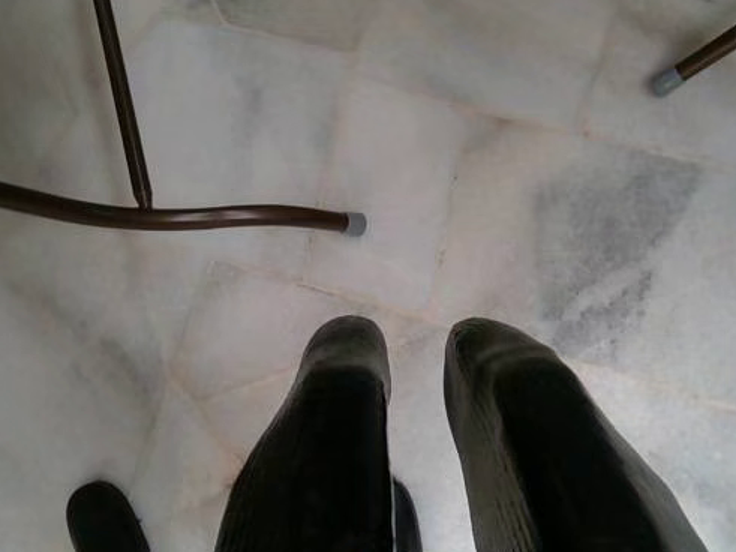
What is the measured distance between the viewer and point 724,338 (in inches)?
26.21

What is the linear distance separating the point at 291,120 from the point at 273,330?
0.863 ft

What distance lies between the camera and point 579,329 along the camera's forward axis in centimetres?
67.3

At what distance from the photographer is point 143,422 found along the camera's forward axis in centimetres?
66.8

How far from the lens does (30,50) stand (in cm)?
83.3

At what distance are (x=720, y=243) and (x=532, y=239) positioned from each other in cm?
20.2

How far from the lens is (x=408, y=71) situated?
76.1cm

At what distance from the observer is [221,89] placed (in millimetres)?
769

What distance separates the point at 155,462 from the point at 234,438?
0.312 feet

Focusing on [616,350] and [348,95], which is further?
[348,95]

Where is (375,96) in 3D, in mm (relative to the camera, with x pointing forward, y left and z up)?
(755, -8, 219)

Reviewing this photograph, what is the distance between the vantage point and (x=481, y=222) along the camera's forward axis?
2.324ft

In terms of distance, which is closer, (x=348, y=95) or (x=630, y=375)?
(x=630, y=375)

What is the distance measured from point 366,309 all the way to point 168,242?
255mm

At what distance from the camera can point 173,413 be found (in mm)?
669

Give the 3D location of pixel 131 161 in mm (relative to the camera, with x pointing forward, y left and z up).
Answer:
(602, 240, 116)

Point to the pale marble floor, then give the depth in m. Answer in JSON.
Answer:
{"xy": [567, 174], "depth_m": 0.718}
